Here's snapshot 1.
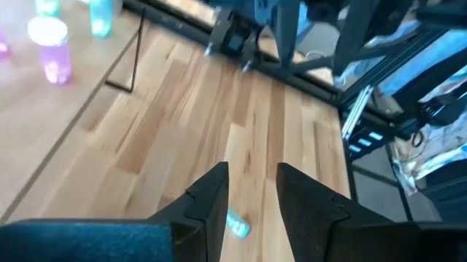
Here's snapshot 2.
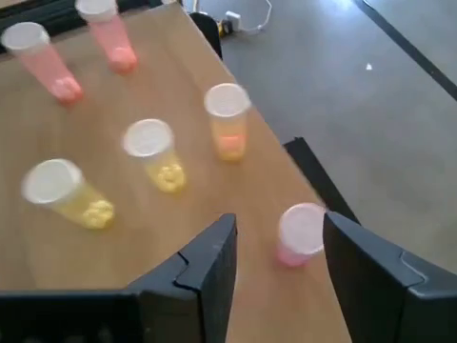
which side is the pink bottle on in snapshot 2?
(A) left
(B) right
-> A
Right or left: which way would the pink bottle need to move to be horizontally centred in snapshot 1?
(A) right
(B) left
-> A
